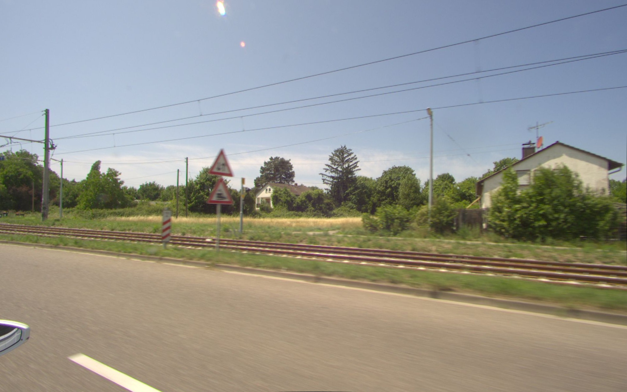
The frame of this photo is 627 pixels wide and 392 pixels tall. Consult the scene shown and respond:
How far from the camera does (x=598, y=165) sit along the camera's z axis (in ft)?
77.9

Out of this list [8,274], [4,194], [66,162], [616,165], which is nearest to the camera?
[8,274]

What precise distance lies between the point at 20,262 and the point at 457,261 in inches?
521

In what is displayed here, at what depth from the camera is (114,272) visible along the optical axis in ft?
24.2

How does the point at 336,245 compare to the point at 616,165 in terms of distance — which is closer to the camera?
the point at 336,245

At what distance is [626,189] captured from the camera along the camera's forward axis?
178ft

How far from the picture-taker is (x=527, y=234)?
1837cm

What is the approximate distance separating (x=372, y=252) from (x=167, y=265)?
8.72m

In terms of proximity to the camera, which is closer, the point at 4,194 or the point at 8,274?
the point at 8,274

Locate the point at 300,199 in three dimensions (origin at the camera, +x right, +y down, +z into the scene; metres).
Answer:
(-3.22, -0.50, 76.38)

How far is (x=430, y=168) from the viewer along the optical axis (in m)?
21.1

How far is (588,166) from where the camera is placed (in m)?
24.0

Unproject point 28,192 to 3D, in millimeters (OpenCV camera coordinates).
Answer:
(-56290, -1846, 63213)

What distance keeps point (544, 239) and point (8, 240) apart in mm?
26787

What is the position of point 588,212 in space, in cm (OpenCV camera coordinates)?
(1457, 52, 1698)

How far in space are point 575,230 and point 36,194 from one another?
77.7 m

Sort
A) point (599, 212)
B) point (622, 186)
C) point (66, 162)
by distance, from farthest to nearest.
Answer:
point (622, 186) → point (66, 162) → point (599, 212)

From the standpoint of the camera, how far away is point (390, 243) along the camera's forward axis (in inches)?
597

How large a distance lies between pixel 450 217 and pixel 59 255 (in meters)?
20.6

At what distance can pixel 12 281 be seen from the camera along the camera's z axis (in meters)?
6.36

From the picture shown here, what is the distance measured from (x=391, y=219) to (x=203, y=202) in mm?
53731

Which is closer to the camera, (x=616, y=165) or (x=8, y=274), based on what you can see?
(x=8, y=274)

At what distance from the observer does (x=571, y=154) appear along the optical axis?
2452cm
